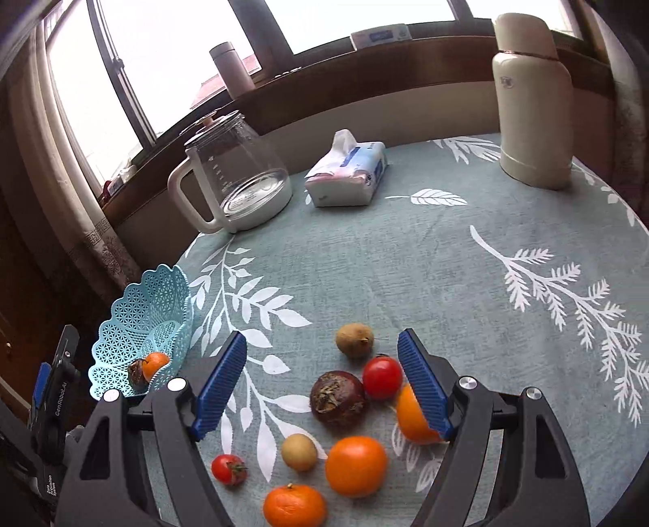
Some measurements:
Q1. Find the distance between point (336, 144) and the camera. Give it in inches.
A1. Approx. 15 inches

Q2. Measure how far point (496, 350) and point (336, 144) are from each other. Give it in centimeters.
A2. Approx. 38 centimeters

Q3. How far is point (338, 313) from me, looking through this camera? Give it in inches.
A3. Approx. 9 inches

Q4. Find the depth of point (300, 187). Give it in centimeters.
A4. Approx. 45 centimeters

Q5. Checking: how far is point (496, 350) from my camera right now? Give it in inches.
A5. Approx. 6 inches

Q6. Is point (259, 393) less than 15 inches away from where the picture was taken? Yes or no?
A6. Yes

